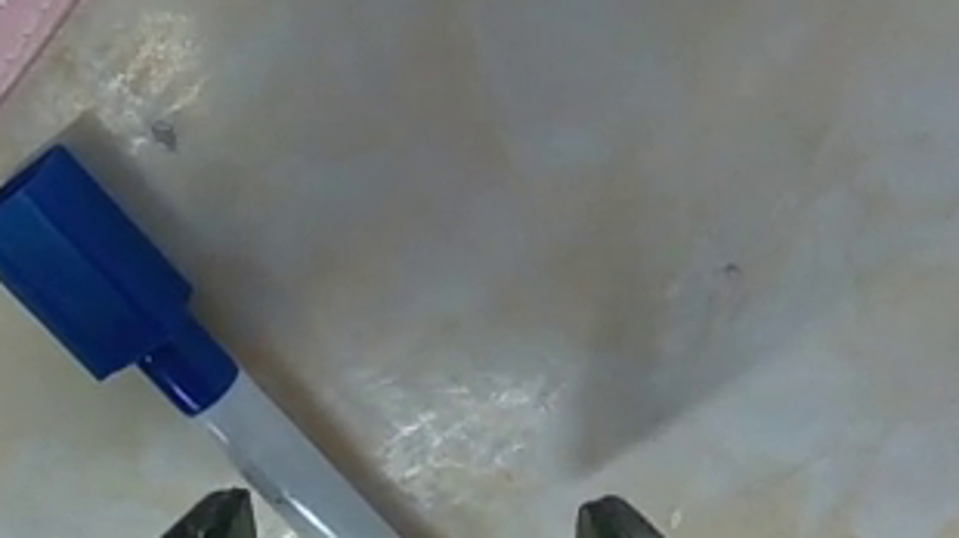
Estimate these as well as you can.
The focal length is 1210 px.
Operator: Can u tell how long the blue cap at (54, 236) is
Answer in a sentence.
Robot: The estimate for the length of the blue cap at (54, 236) is 3.4 cm.
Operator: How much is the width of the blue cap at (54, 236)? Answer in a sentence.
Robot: The width of the blue cap at (54, 236) is 1.5 cm.
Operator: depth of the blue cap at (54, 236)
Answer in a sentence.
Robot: The blue cap at (54, 236) appears at a camera distance of 13.2 cm.
